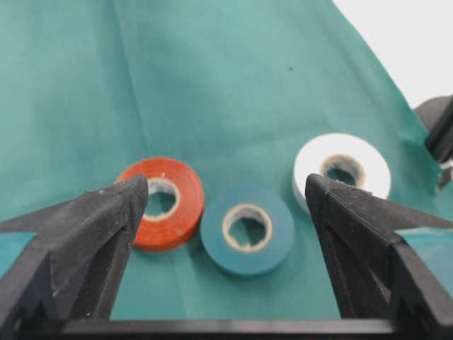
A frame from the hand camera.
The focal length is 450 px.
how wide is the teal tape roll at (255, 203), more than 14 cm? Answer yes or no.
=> No.
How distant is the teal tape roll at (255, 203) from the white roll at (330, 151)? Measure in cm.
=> The distance is about 7.9 cm.
